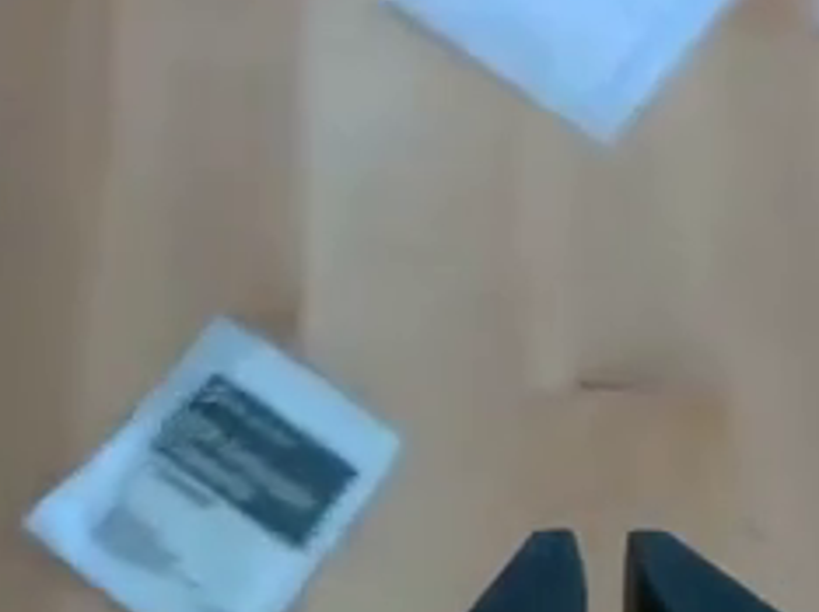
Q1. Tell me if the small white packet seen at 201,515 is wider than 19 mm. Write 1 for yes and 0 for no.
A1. 1

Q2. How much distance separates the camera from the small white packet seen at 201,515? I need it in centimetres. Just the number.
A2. 21.8

